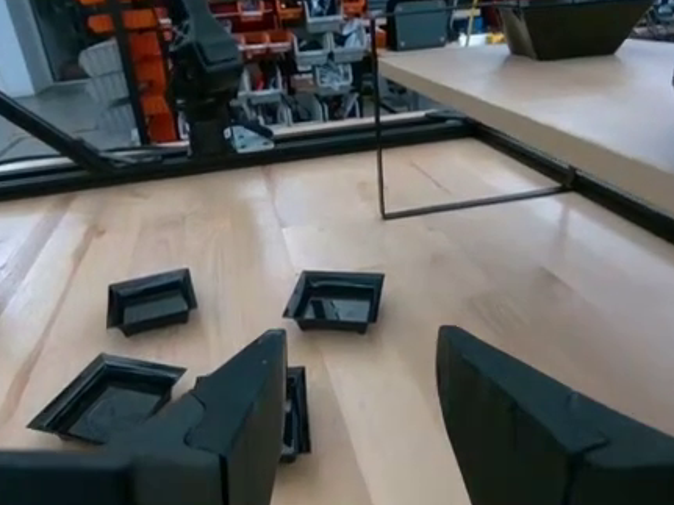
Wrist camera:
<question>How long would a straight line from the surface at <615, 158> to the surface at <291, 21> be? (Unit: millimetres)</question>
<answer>~2095 millimetres</answer>
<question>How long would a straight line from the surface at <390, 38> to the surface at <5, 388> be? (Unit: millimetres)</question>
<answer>~2274 millimetres</answer>
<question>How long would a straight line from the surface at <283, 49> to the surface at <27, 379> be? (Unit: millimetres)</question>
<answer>~1972 millimetres</answer>
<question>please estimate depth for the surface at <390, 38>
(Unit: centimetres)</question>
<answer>~229.6 centimetres</answer>
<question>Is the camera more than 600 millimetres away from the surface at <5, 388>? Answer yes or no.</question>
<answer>No</answer>
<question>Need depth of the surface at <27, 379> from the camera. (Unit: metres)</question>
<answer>~0.332 metres</answer>
